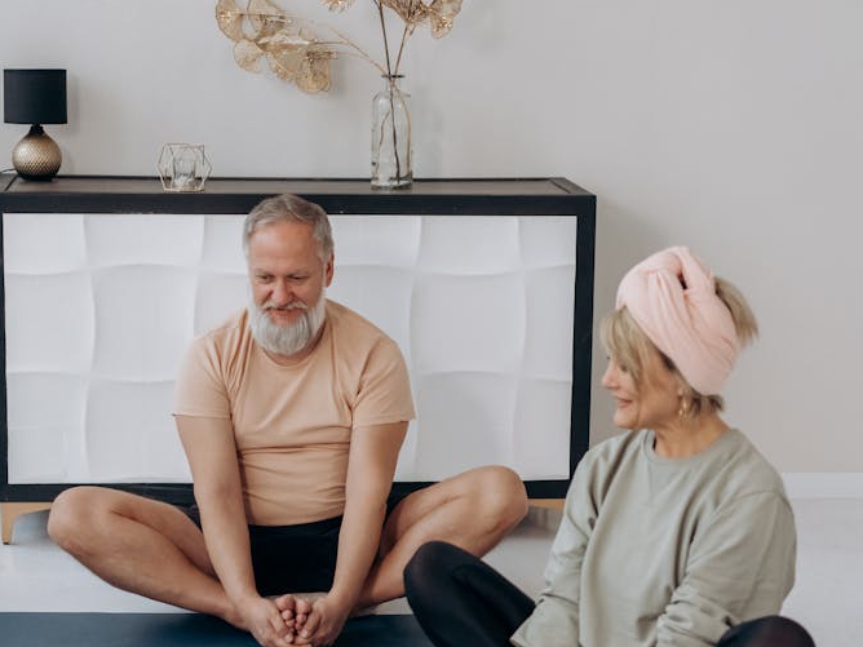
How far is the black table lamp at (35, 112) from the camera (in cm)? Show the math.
Opposite edges: (35, 68), (35, 180)
Actual span ≈ 28.7 cm
Span in pixels = 180 − 68 = 112 px
Focal length ≈ 1730 px
Distance = focal length × actual span ÷ span in pixels = 1730 × 28.7 ÷ 112 = 443.3 cm
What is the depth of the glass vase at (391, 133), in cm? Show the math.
Opposite edges: (391, 76), (391, 189)
Actual span ≈ 30.1 cm
Span in pixels = 189 − 76 = 113 px
Distance = focal length × actual span ÷ span in pixels = 1730 × 30.1 ÷ 113 = 460.8 cm
